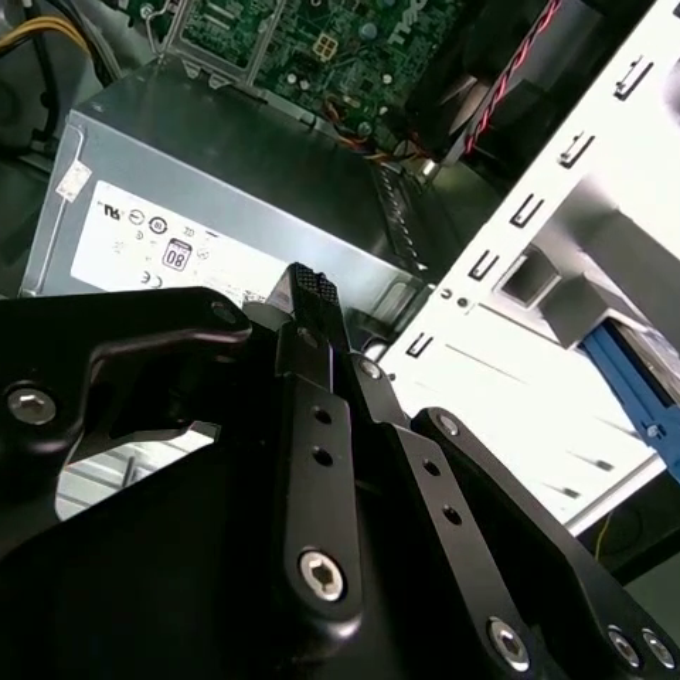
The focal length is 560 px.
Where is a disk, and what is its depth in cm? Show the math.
Pixel: (652, 411)
Edges: (634, 424), (669, 396)
Size in the image = √((669 - 634)² + (424 - 396)²) = 45 px
Actual size ≈ 2.3 cm
Depth = focal length × actual size / size in the image = 560 × 2.3 / 45 = 28.6 cm
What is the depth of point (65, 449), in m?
0.071
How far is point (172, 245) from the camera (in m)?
0.209
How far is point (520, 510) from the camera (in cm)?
9.8
